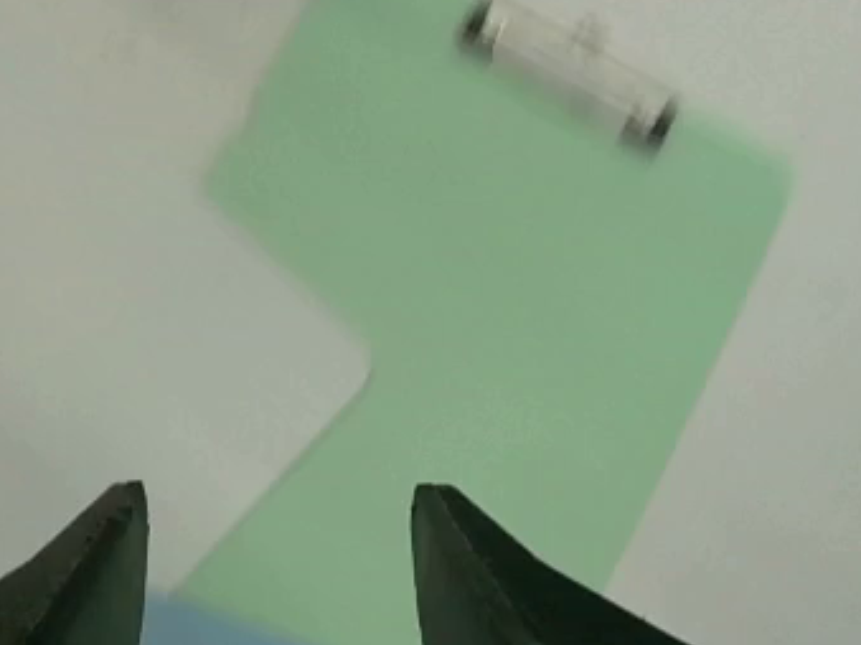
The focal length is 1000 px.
**How far is it, along the gripper's heading, from the fingertips to the green clipboard near (542,272) in meters? Reply in plain English.**
Along the tool axis, the green clipboard near (542,272) sits beyond the tool tip by 0.186 meters.

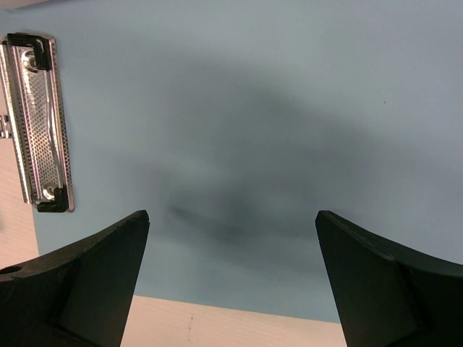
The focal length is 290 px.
**How far is it, along the gripper's heading, from the fingertips to the metal clip near (34,121) in meters? Reply in plain English.**
Along the tool axis, the metal clip near (34,121) sits beyond the tool tip by 0.045 meters.

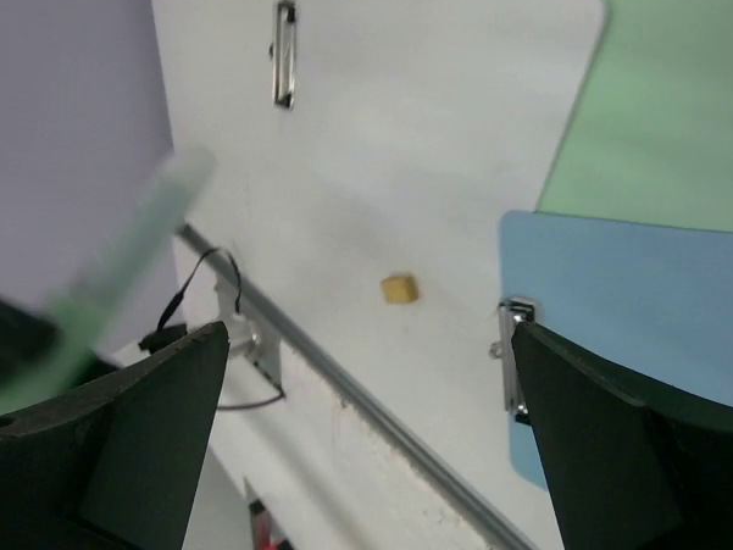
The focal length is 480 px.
**How far is it, along the gripper's heading, from the fingertips to the tan block eraser near (400,290) in meters? Reply in plain English.**
Along the tool axis, the tan block eraser near (400,290) sits beyond the tool tip by 0.172 meters.

